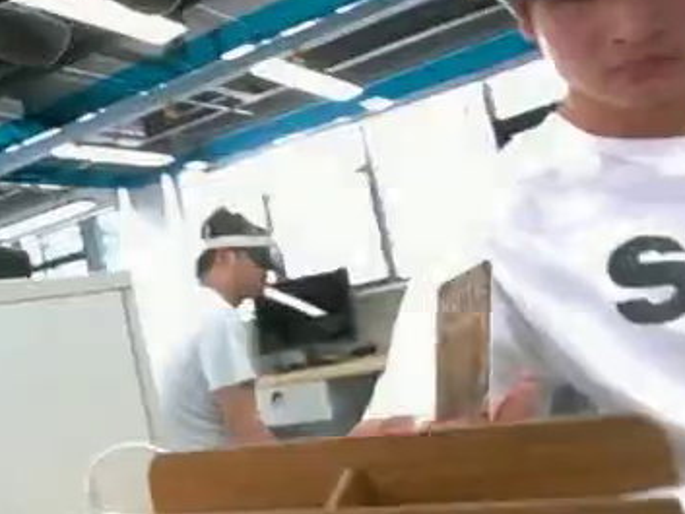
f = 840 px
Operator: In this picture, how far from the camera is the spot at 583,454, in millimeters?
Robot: ~245 mm
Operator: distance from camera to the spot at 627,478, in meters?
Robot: ~0.241 m
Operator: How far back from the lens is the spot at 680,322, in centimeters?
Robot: ~74.9 cm
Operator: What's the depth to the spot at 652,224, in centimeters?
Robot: ~77.1 cm
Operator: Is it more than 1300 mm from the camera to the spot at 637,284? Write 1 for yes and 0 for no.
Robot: 0
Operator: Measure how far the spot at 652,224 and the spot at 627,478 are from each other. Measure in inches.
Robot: ~22.4 in
